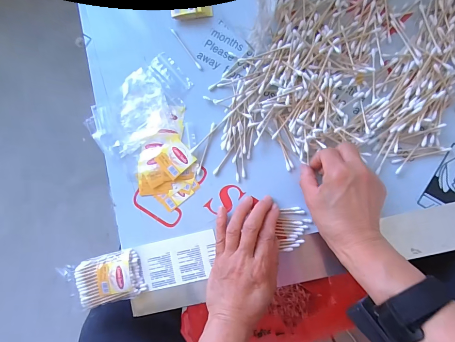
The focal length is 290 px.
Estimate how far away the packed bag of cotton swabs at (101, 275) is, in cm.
37.7
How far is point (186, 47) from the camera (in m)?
0.400
